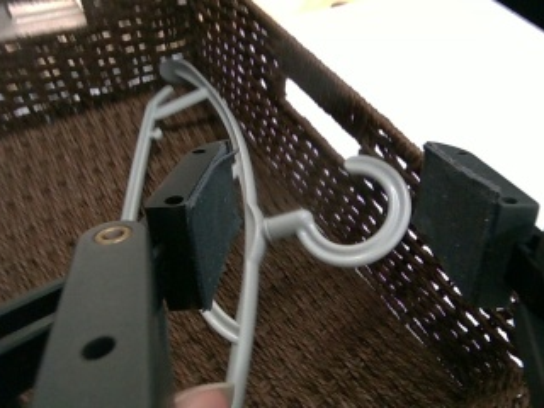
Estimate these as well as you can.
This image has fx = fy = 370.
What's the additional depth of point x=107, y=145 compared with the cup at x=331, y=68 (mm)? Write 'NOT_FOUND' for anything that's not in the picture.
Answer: NOT_FOUND
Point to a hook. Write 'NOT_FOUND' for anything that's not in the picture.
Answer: x=398, y=211
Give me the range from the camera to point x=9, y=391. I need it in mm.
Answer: 67 mm.
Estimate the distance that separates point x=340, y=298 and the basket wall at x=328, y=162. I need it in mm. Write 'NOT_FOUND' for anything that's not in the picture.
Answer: 95 mm.
